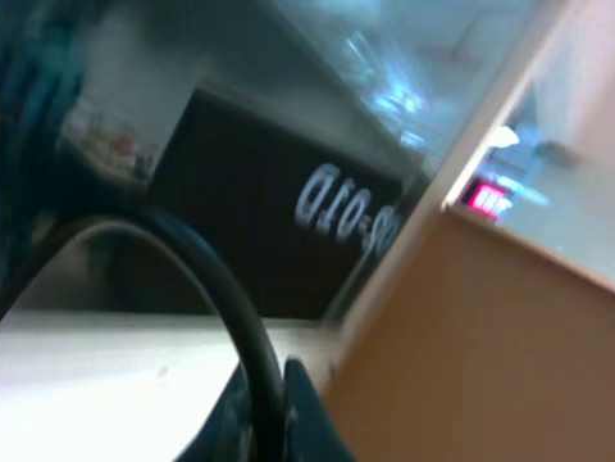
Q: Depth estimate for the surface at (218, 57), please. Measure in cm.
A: It's about 45.1 cm away.
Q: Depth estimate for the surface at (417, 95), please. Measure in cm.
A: It's about 71.6 cm away.
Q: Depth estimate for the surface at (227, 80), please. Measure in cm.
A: It's about 46.9 cm away.
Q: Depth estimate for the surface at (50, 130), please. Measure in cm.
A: It's about 36.4 cm away.
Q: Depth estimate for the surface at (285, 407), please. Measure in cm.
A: It's about 7.1 cm away.
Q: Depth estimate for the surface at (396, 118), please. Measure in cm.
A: It's about 70.5 cm away.
